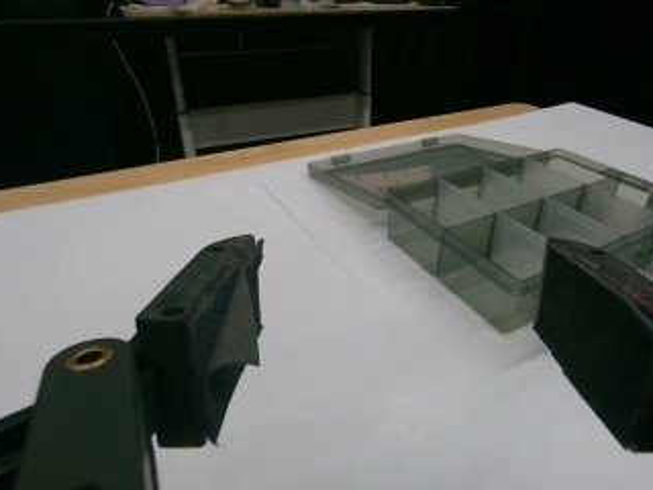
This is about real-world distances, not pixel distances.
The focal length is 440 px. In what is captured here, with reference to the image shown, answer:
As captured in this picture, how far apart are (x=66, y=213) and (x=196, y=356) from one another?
49.8cm

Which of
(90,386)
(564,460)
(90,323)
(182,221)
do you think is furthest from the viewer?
(182,221)

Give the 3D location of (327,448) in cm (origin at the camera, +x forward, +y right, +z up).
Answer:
(25.9, 0.1, -11.9)

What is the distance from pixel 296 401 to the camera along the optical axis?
0.943 feet

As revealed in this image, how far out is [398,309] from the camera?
359 millimetres

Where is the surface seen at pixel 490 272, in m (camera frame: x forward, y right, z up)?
(0.314, 0.119, -0.020)

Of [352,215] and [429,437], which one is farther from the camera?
[352,215]

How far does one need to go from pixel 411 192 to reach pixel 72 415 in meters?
0.41

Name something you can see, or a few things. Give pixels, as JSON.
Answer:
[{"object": "organizer box", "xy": [535, 231]}]

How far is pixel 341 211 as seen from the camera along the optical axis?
50.1cm

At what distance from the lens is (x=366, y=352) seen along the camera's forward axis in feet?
1.05

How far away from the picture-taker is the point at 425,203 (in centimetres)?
45.6

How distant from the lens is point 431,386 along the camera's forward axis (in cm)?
29.2

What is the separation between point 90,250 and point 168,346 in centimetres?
40.9

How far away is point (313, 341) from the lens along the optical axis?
33.1 centimetres

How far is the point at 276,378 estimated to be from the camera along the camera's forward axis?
0.30 meters

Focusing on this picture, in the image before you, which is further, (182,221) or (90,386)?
(182,221)

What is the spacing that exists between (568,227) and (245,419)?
32.6cm
